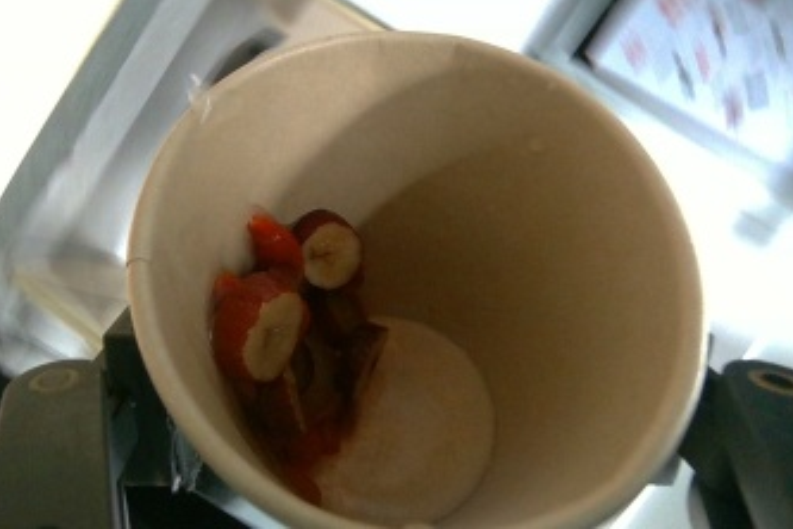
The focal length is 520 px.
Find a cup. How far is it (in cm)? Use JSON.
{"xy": [498, 232], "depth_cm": 12.6}
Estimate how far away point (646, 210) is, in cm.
8.1
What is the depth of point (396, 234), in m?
0.150
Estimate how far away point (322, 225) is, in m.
0.123
